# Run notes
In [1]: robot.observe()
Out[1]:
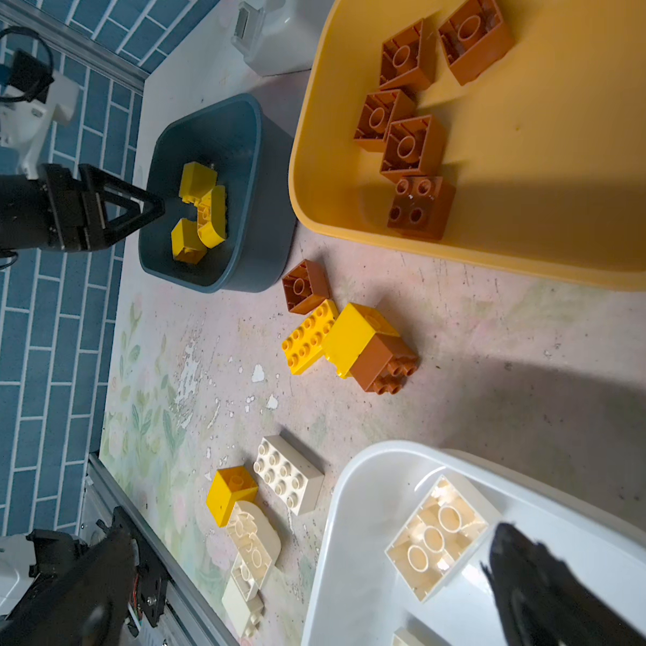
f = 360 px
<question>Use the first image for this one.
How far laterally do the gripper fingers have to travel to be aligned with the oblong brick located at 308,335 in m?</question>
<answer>right by 0.006</answer>
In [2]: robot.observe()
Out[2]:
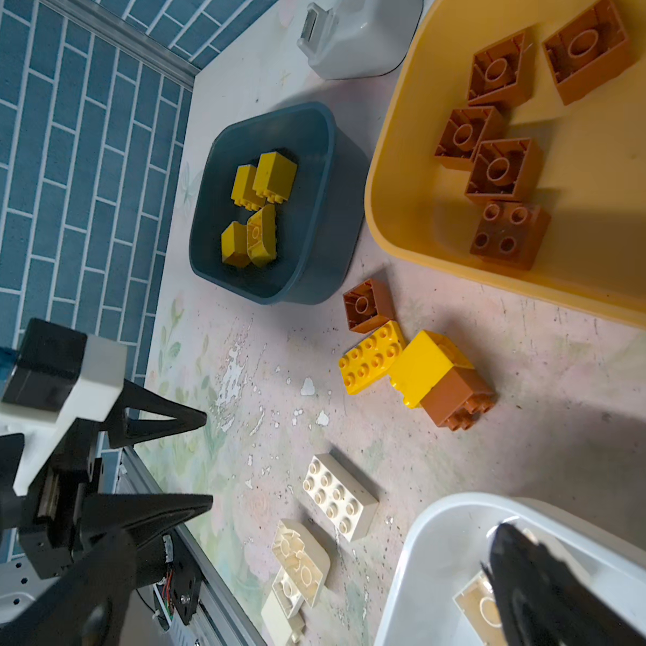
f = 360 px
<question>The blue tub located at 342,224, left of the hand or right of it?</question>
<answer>right</answer>
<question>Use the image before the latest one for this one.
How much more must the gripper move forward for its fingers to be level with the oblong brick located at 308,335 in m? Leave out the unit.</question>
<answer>0.216</answer>
